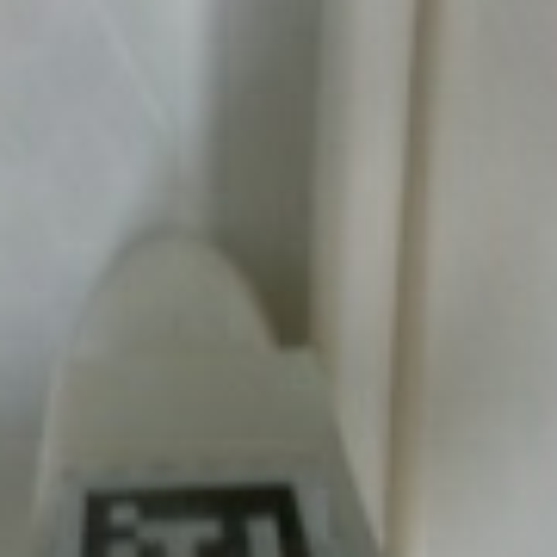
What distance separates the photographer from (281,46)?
0.458 ft

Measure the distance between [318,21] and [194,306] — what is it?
0.103 ft

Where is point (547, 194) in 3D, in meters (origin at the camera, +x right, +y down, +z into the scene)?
(0.031, -0.005, 0.120)

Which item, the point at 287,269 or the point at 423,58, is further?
the point at 287,269

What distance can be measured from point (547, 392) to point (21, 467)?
0.07 metres

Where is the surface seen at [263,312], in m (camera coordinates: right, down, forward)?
(-0.002, 0.003, 0.144)

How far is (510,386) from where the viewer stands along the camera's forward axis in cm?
12.3

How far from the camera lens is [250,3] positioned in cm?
13.8

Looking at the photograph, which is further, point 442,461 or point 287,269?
point 287,269

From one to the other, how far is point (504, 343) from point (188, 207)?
0.04 metres

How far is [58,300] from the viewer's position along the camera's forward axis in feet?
0.46

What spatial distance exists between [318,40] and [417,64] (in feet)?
0.09

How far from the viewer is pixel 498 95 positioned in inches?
4.62

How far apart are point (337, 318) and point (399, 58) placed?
0.063ft

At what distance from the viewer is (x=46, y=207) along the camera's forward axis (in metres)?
0.14

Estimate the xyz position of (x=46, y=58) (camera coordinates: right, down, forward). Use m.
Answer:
(-0.033, -0.018, 0.136)

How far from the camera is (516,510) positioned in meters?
0.12

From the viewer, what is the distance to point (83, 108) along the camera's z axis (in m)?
0.14

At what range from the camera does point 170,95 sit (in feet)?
0.46

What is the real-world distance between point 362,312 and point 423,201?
10 millimetres
